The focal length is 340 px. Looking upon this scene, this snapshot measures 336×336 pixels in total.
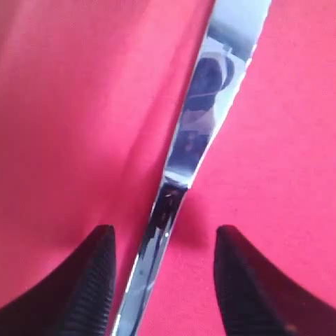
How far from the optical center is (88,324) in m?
0.084

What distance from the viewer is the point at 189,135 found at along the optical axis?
122 millimetres

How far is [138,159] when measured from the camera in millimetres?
127

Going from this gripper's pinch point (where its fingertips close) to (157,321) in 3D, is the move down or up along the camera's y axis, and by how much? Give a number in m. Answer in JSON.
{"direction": "down", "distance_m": 0.034}

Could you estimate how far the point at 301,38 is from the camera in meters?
0.113

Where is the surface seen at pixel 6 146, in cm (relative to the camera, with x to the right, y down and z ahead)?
(-6.1, -0.8, 13.0)

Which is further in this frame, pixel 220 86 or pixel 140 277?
pixel 140 277

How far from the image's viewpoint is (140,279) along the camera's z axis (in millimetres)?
139

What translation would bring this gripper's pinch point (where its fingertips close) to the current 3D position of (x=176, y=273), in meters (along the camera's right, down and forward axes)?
(0.003, 0.013, 0.017)

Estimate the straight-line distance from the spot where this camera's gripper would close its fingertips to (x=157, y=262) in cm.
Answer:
1.8

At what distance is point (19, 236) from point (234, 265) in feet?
0.291

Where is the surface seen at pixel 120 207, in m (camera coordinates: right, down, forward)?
(-0.018, 0.015, 0.132)

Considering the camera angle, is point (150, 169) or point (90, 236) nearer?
point (90, 236)

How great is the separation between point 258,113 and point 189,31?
3.6cm

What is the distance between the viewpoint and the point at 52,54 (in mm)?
120

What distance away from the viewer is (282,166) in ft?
0.406

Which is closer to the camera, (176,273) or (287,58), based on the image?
(287,58)

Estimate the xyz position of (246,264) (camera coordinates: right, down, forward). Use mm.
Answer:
(20, 25, 91)

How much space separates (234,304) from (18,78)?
10.3 cm

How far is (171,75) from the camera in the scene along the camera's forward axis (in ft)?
0.388

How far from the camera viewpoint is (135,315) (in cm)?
14.3

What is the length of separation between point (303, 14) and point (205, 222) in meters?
0.078

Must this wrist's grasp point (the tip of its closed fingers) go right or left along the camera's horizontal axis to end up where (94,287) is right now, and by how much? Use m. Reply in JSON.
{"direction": "left", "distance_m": 0.019}

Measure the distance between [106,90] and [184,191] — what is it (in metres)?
0.046

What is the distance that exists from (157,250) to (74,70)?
0.074 m
